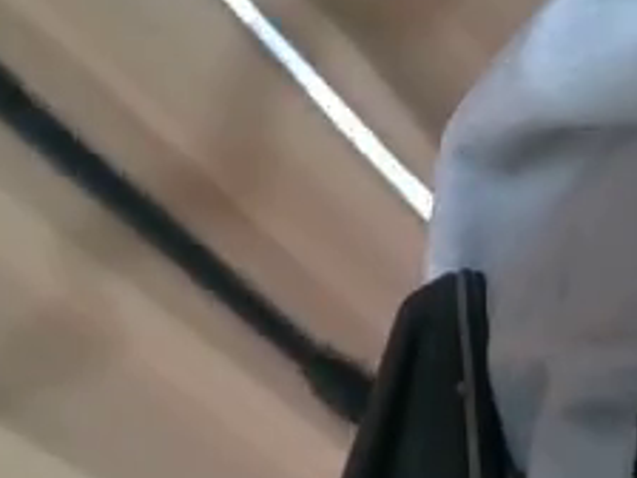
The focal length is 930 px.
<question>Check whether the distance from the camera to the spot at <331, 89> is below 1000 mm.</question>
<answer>Yes</answer>
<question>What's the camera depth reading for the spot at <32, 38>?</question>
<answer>637 mm</answer>
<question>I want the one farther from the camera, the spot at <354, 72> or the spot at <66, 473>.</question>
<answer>The spot at <66, 473></answer>
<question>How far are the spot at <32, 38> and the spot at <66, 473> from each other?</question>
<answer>365 mm</answer>
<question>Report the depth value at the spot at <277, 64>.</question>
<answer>674 mm</answer>
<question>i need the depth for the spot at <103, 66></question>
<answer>654 mm</answer>
